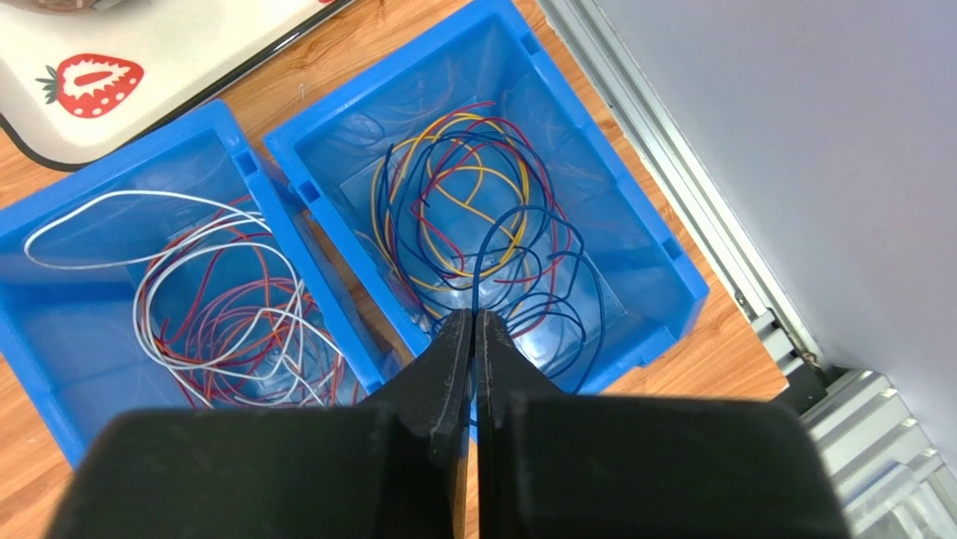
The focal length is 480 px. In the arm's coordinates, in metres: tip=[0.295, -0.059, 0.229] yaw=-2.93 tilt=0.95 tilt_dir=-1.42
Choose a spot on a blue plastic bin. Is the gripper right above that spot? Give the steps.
Blue plastic bin: at (87, 375)
Where the gripper would land: (450, 310)
Gap right in the picture ≈ -0.199 m
Gap up in the picture ≈ -0.033 m
Picture right, in the arm's axes = (cos(yaw), sin(yaw)) = (cos(-2.93), sin(-2.93)) = (-0.978, -0.210)
Picture up, in the arm's axes = (-sin(yaw), cos(yaw)) = (0.210, -0.978)
Move = gap right × picture right + gap up × picture up = -0.199 × (-0.978, -0.210) + (-0.033) × (0.210, -0.978) = (0.188, 0.074) m
Target = tip + move = (0.295, -0.059) + (0.188, 0.074) = (0.483, 0.015) m
Length of the move = √(0.188² + 0.074²) = 0.202 m
Lined up (within 0.02 m)? 0.202 ≥ 0.02, so no
